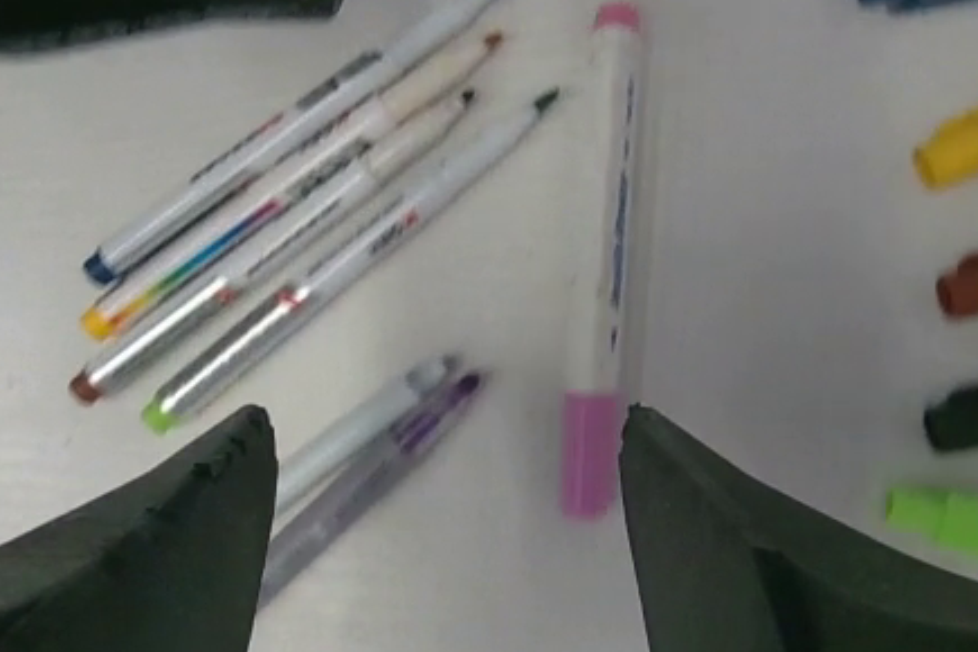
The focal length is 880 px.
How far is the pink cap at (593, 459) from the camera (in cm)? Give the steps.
Real span ~ 3.0 cm
Opposite edges: (591, 518), (596, 395)
Span in the image = sqrt((596 - 591)**2 + (518 - 395)**2) = 123 px
Distance from the camera = focal length * real span / span in the image = 880 * 3.0 / 123 = 21.5 cm
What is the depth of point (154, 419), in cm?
23.2
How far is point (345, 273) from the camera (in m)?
0.22
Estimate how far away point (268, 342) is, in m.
0.23
